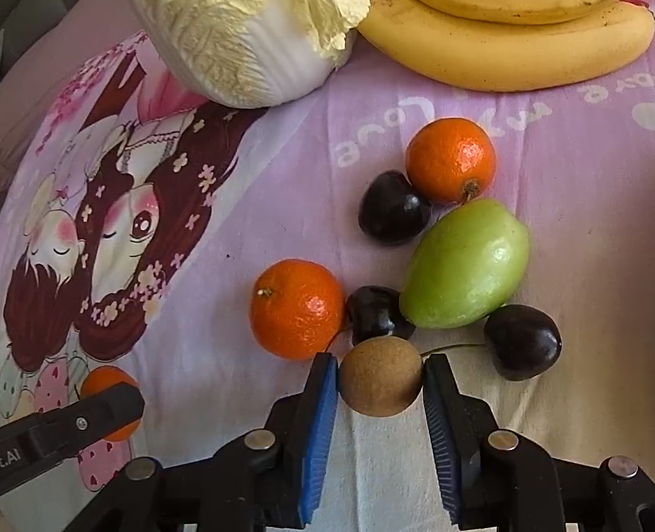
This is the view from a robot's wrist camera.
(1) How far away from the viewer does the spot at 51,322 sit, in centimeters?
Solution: Approximately 27.7 centimeters.
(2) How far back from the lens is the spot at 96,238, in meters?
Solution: Approximately 0.275 meters.
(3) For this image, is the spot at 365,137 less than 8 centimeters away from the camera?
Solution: No.
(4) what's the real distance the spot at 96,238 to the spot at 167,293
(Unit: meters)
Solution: Approximately 0.110 meters.
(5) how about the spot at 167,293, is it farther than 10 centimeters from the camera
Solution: Yes.
